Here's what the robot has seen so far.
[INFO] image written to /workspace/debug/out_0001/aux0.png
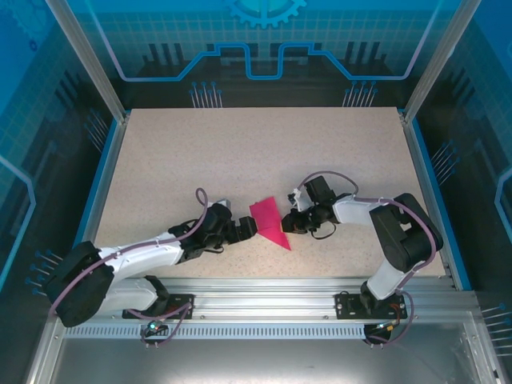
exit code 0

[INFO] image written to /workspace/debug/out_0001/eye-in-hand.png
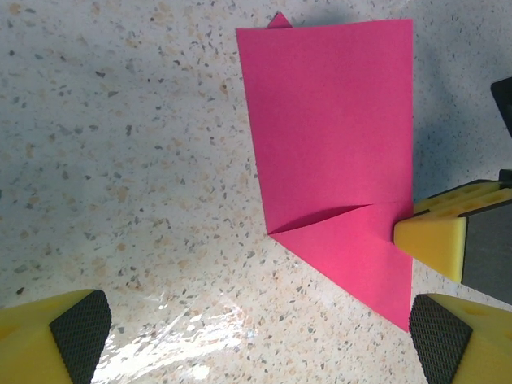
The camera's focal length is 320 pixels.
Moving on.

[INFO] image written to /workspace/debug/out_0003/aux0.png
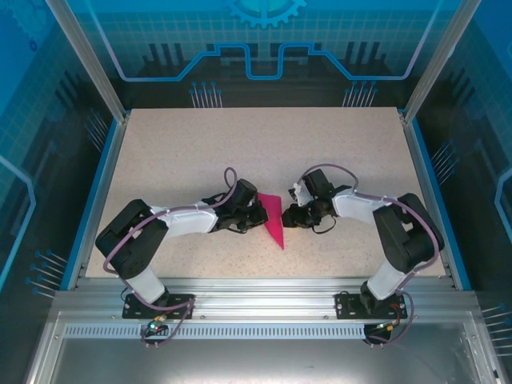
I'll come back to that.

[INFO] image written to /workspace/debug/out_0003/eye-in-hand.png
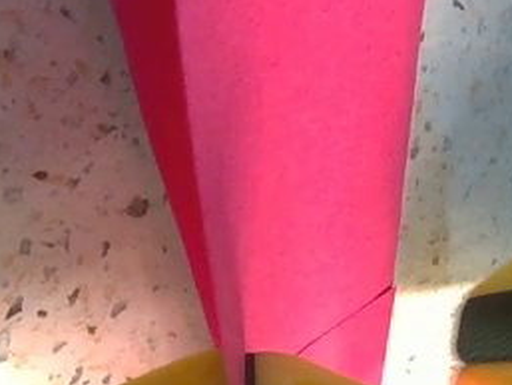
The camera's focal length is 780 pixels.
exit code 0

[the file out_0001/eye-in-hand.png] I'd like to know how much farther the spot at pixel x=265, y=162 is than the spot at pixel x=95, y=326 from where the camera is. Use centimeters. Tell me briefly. 7.0 cm, approximately.
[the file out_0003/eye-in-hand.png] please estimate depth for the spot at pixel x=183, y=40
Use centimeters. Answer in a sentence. It's about 11.1 cm away.
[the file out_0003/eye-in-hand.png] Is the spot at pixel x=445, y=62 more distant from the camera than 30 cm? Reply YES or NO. NO
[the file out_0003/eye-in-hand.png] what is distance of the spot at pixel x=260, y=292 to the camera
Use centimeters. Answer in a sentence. I'd estimate 13.5 cm.
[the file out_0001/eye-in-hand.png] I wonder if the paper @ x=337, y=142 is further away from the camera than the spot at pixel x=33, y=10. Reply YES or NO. YES
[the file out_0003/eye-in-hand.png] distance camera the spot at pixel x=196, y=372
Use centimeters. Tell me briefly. About 8.4 cm.
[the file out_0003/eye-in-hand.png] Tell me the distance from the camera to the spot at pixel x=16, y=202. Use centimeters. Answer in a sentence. Its depth is about 10.7 cm.
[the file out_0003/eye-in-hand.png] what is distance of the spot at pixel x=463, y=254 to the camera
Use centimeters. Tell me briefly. 17.7 cm.
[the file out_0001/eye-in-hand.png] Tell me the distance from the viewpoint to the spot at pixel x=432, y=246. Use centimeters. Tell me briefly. Maybe 17.2 cm.
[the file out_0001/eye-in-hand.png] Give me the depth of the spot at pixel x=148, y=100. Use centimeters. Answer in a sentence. It's roughly 12.5 cm from the lens.
